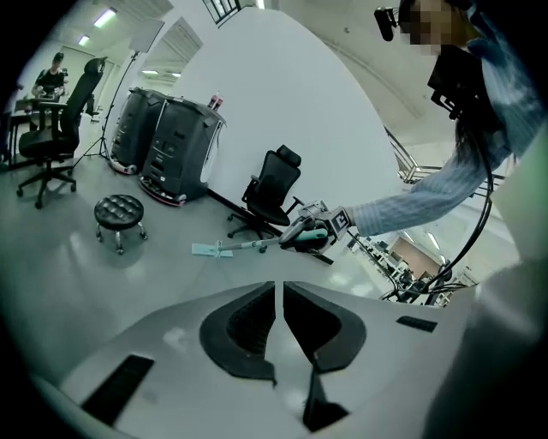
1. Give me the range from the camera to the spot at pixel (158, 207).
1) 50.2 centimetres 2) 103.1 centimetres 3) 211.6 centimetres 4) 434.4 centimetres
2
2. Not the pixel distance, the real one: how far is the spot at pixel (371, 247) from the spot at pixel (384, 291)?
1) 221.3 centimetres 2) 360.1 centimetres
2
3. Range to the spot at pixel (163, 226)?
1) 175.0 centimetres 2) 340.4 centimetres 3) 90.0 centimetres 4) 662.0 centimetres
3
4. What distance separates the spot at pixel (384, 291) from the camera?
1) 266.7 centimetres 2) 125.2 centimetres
1
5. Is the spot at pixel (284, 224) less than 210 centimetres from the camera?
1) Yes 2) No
1
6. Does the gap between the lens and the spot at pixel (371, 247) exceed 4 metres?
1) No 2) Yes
2
